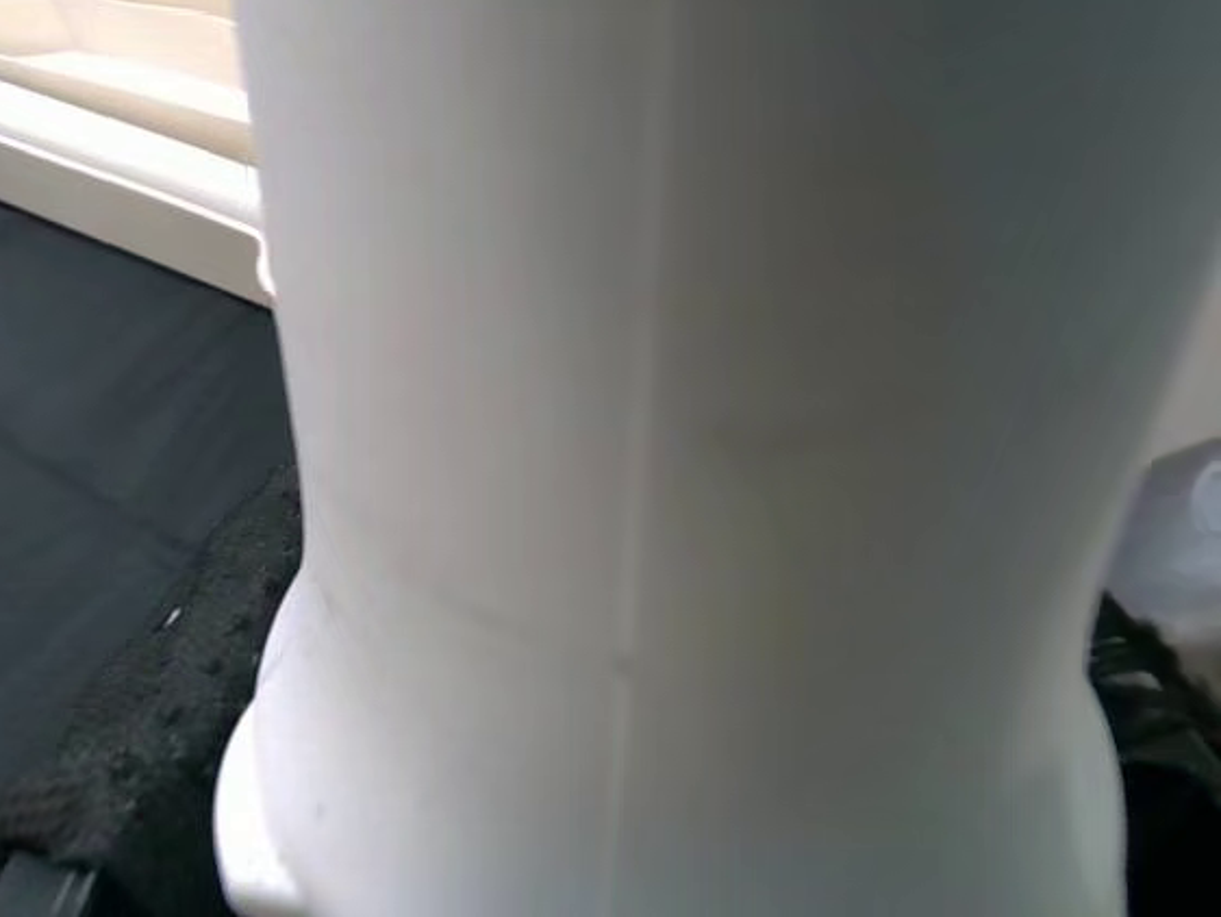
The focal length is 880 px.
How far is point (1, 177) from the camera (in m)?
0.367
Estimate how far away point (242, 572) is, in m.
0.069
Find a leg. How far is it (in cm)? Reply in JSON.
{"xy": [700, 398], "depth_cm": 4.9}
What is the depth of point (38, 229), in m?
0.352
